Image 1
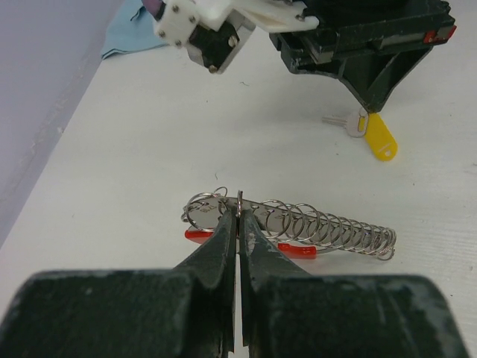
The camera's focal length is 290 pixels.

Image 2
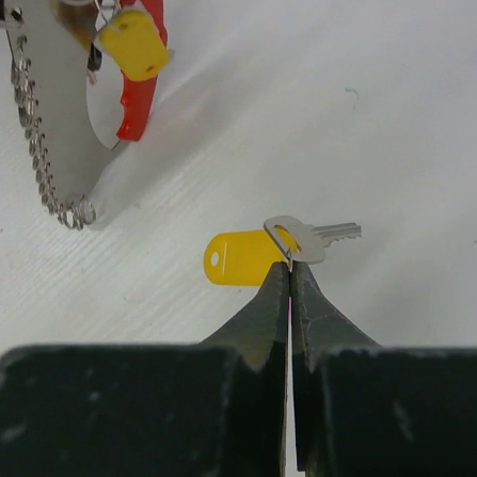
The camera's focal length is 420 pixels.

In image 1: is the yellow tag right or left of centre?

Right.

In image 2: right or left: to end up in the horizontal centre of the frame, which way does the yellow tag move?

Right.

